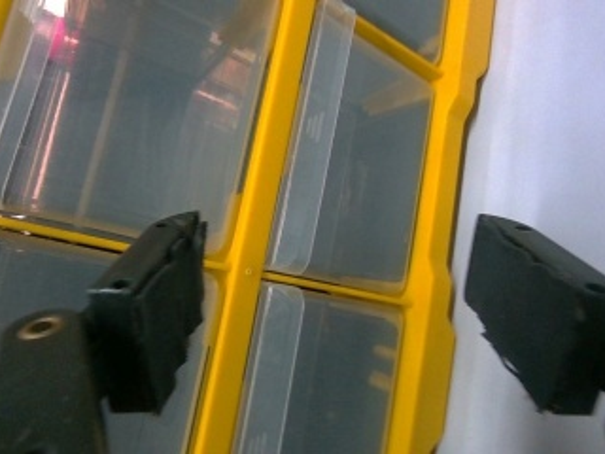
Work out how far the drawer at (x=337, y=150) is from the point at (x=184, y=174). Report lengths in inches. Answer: Roughly 2.7 inches in a straight line.
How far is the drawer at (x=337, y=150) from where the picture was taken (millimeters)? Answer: 179 millimeters from the camera.
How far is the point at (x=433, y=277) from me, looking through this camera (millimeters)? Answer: That's 195 millimeters.
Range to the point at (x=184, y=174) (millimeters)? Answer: 145 millimeters or so.
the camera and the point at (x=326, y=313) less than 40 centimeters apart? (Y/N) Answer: Y
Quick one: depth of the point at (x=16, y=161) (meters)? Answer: The camera is 0.113 meters from the point at (x=16, y=161).
